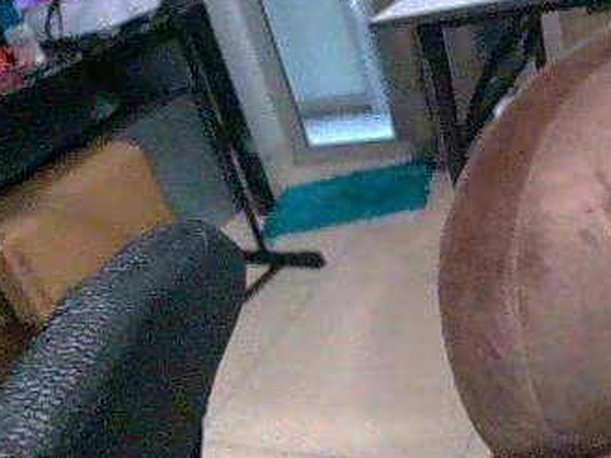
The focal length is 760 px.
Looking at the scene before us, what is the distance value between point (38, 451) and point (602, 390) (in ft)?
2.23

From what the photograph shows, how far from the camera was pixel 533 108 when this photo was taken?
0.72 m

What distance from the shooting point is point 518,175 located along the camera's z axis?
67.2cm

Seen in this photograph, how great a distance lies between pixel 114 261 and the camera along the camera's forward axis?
9.6 centimetres

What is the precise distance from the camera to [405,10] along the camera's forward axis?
3.461ft

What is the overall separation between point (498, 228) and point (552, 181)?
68 millimetres

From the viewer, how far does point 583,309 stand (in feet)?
2.12

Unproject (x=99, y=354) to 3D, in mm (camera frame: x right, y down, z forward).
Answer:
(-17, 11, 69)

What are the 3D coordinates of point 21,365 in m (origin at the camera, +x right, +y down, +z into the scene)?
(-0.025, 0.012, 0.072)

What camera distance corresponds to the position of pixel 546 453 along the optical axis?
26.50 inches

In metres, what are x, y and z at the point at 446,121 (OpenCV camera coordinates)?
(0.213, -0.160, 1.120)

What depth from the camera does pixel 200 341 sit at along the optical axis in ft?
0.27

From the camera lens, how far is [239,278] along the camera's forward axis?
10.5 cm

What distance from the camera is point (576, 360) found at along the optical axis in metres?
0.65

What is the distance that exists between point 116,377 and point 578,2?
96.3cm

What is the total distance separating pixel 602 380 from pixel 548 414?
0.06 meters
